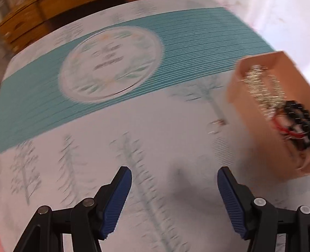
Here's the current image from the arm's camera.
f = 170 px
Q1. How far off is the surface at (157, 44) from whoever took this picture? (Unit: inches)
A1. 11.2

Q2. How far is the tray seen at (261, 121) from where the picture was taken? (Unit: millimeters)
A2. 166

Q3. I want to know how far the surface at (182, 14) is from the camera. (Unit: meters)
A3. 0.336

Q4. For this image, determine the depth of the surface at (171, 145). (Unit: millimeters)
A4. 200

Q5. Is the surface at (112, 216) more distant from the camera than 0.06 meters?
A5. Yep.

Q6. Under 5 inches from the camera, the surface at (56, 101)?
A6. Nope.

